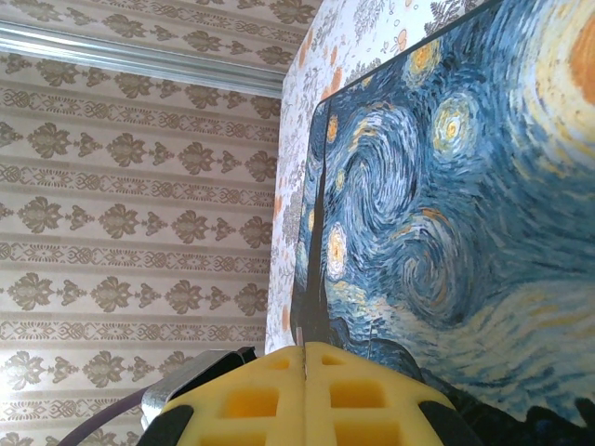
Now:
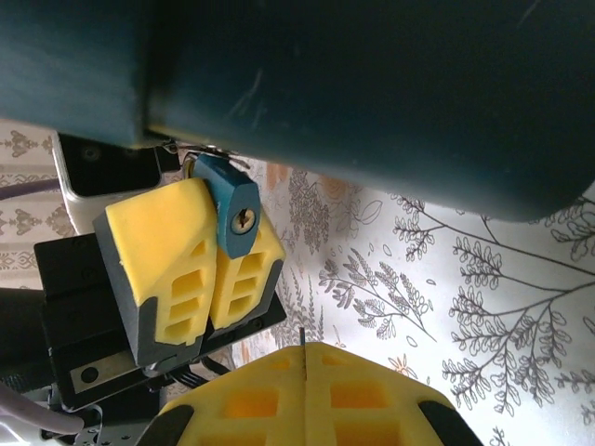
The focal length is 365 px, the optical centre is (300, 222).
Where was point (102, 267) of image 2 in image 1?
out of view
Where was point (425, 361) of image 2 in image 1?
out of view
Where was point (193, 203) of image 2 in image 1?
out of view
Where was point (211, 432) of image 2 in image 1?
on the gripper
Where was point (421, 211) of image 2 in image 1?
out of view
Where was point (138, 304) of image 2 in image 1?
out of view
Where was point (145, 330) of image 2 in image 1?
out of view
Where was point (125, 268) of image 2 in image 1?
out of view
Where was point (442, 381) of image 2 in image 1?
out of view
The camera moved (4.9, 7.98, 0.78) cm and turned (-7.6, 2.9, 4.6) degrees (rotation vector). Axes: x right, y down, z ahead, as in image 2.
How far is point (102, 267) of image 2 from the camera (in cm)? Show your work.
In image 1: out of view, so can't triangulate
Estimated depth ≈ 15.5 cm
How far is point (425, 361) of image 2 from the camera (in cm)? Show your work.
In image 1: out of view, so can't triangulate
Estimated depth ≈ 12.9 cm
